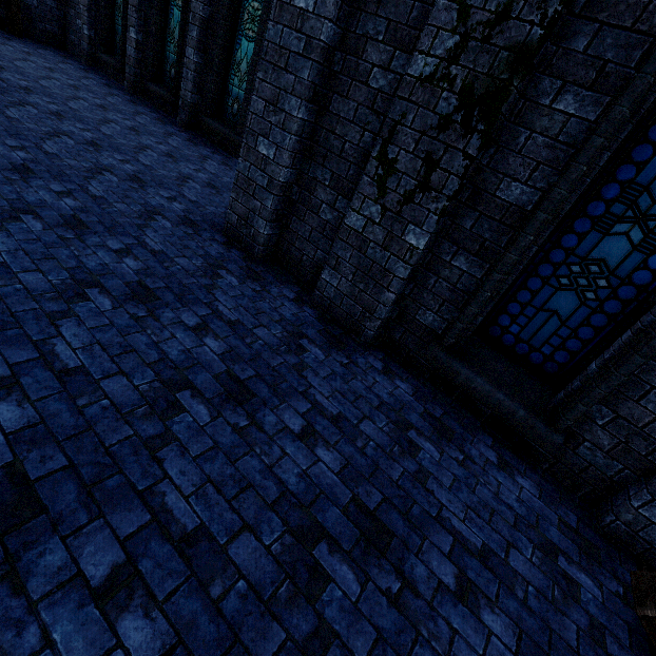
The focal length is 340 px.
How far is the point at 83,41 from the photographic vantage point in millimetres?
11700

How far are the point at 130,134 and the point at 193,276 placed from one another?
5779 mm

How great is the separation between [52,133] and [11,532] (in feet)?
22.6

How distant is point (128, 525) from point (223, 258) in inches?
136

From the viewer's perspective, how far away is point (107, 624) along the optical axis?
152 centimetres

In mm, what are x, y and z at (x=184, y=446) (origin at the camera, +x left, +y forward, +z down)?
(996, 2319, 821)

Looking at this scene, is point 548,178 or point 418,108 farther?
point 418,108

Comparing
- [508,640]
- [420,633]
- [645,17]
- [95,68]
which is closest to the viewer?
[420,633]

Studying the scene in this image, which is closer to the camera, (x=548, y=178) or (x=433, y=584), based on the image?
(x=433, y=584)

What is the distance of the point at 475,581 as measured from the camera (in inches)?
92.6

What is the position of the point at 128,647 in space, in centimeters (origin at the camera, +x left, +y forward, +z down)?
(90, 149, 143)

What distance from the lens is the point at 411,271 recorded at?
3761 millimetres

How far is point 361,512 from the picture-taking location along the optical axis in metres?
2.44

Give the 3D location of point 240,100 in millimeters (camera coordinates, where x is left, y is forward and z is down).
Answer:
(2332, 9048, -6081)

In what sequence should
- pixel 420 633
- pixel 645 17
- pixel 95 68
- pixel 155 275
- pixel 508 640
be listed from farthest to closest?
pixel 95 68 → pixel 155 275 → pixel 645 17 → pixel 508 640 → pixel 420 633

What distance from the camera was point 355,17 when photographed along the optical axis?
141 inches

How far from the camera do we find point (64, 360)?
250 cm

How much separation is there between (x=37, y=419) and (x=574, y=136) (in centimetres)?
449

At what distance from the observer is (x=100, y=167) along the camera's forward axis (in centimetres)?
549

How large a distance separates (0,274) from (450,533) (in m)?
4.31

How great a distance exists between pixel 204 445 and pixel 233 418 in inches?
12.9

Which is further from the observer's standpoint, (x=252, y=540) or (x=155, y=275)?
(x=155, y=275)

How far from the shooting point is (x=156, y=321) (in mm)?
3184
